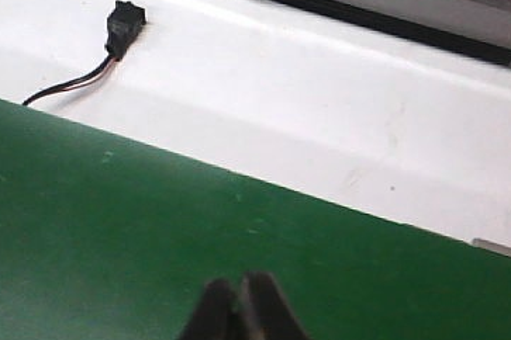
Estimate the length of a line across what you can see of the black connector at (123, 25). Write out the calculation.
Real span ≈ 3.8 cm
Edge pixels: (110, 54), (134, 5)
Span in the image = √((134 - 110)² + (54 - 5)²) = 55 px
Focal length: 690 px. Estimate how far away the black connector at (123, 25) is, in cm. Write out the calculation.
Distance = focal length × real span / span in the image = 690 × 3.8 / 55 = 47.7 cm
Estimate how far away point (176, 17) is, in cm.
47.0
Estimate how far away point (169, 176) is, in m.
0.330
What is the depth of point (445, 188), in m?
0.410
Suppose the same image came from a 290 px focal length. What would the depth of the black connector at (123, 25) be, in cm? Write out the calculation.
Distance = focal length × real span / span in the image = 290 × 3.8 / 55 = 20.0 cm
